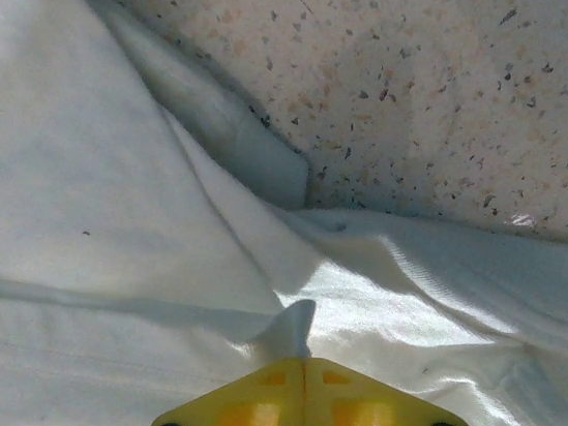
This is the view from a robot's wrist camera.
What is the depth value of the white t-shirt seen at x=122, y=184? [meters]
The camera is 0.132m from the white t-shirt seen at x=122, y=184.
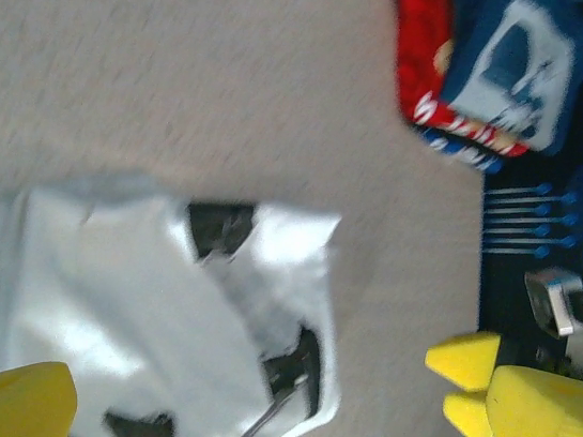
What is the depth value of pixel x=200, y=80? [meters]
The camera is 0.324m from pixel x=200, y=80.
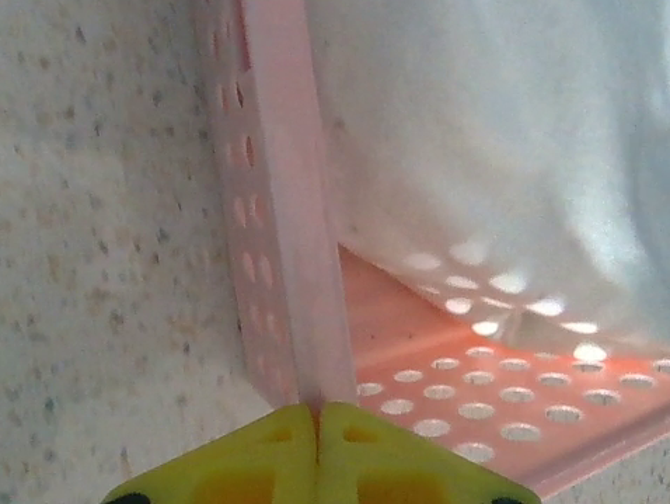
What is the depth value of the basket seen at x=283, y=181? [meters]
The camera is 0.090m from the basket seen at x=283, y=181.
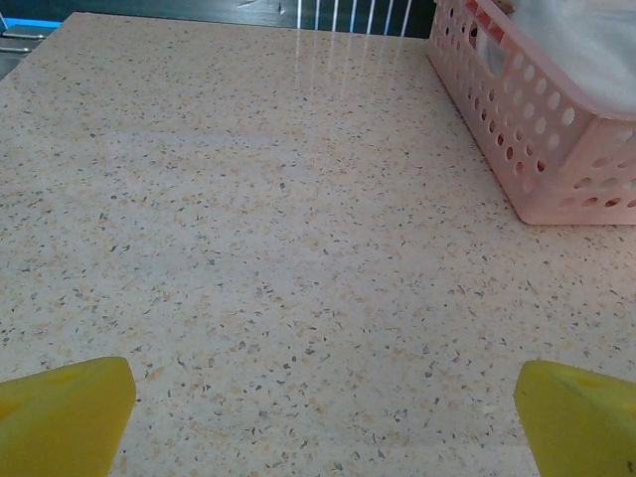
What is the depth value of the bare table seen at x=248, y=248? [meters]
The camera is 0.207m from the bare table seen at x=248, y=248.
